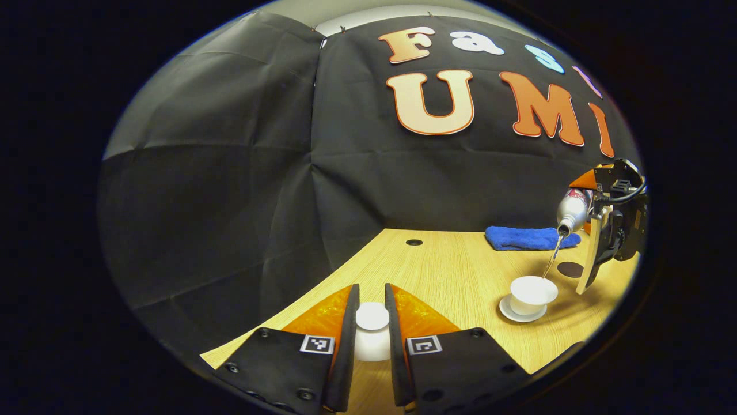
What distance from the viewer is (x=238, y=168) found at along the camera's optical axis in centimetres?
37.9

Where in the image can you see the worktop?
(449,276)

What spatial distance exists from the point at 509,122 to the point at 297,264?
938mm

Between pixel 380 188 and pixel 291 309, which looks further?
pixel 380 188

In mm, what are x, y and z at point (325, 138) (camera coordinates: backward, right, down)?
(-653, -173, -319)

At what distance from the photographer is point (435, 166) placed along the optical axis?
0.601 metres

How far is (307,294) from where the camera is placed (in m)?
0.288

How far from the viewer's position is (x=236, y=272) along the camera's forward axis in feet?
1.202

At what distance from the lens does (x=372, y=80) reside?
1.840ft

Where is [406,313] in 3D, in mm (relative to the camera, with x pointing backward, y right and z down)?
(-96, 23, 72)

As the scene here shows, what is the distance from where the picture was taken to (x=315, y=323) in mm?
82

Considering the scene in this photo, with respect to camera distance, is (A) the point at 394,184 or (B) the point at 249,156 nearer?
(B) the point at 249,156

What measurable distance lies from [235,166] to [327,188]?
1.223 feet

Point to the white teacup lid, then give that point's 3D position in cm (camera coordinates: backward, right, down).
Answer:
(371, 324), at (-8.9, 0.1, 7.6)

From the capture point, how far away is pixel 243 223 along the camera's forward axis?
1.321ft

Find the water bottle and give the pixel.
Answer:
(572, 210)

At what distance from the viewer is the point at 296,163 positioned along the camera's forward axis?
1.908ft

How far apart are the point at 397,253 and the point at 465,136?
0.494 m

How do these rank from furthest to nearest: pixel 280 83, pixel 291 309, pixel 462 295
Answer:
pixel 280 83 → pixel 462 295 → pixel 291 309

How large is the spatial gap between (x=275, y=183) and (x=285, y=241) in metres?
0.213
